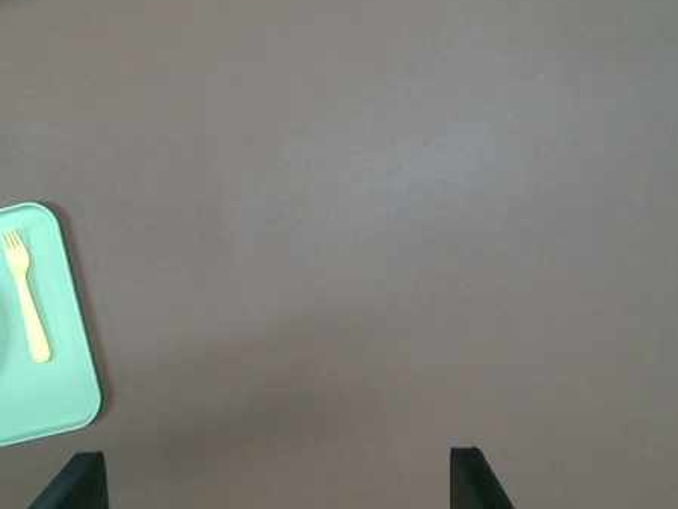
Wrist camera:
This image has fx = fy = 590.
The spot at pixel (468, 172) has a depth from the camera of 649 millimeters.
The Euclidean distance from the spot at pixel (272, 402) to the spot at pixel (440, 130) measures 357 millimeters.
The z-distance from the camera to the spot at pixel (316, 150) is 652 millimeters.
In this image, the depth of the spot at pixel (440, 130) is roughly 648 millimeters.
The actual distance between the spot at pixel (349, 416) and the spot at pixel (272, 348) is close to 115 millimeters.
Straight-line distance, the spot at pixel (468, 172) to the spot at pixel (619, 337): 245 millimeters.
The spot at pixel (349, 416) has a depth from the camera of 661 millimeters.
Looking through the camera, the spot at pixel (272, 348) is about 660 millimeters away.
